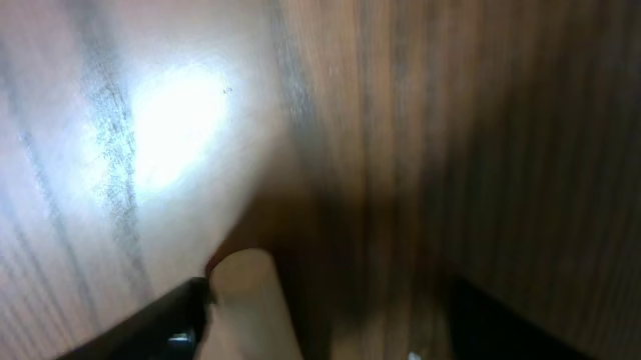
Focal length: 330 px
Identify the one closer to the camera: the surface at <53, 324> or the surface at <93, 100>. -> The surface at <93, 100>.
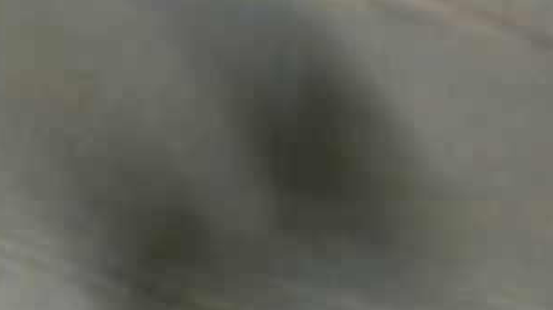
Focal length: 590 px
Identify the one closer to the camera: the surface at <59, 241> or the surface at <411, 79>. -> The surface at <59, 241>.
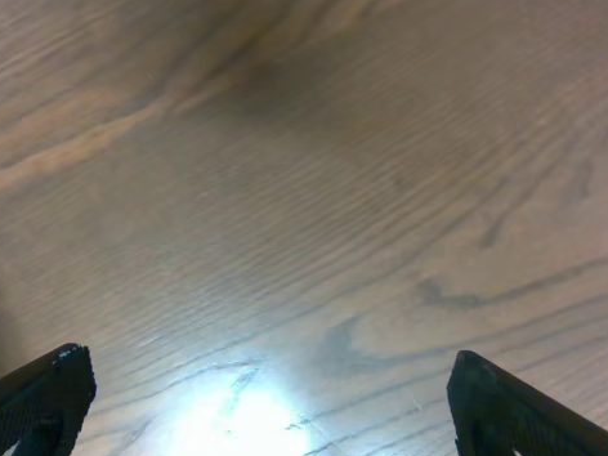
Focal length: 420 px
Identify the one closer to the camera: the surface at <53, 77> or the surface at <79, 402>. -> The surface at <79, 402>.
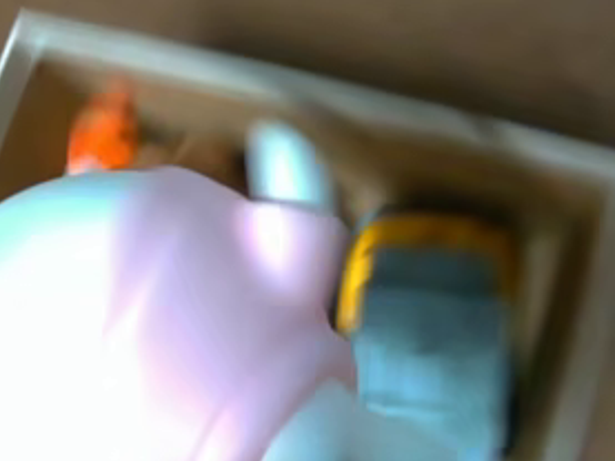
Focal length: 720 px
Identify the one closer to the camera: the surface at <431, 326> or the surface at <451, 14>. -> The surface at <431, 326>.
